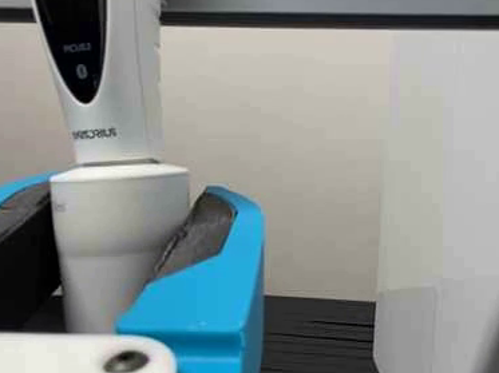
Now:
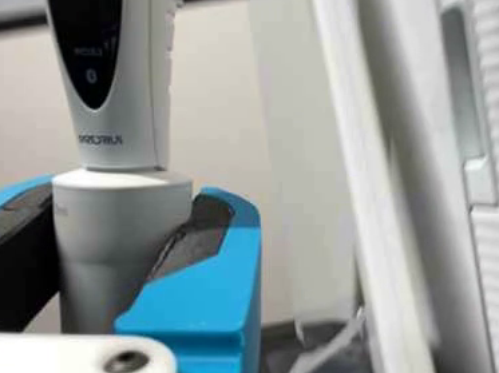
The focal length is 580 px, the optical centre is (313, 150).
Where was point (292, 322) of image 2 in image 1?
[372, 303]
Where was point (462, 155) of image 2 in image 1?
out of view
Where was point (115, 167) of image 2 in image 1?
moved
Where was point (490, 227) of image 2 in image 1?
out of view
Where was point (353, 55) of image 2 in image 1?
out of view
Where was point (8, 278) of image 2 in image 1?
on the gripper
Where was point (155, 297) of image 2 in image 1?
on the gripper
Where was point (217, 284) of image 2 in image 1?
on the gripper
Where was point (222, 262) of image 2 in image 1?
on the gripper
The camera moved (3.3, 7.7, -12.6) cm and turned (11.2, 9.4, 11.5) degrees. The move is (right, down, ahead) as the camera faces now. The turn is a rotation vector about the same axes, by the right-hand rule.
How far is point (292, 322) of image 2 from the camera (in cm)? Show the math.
Match in image 1: (372, 303)
Lens distortion: small
With the camera's turn undone = (372, 303) rotated by (-11.2, -9.4, -11.5) degrees = (321, 424)
Disparity in y = 424 − 322 = 102 px
Pixels from centre = 424 − 150 = 274 px
Depth = (focal length × move down − pixels from centre × move ahead) ÷ disparity = (580 × 7.7 − 274 × (-12.6)) ÷ 102 = (4466 − (-3452.4)) ÷ 102 = 7918.4 ÷ 102 = 77.6 cm
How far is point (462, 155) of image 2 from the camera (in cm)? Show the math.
Match in image 1: out of view, so can't triangulate
Depth by eye ≈ 26.8 cm
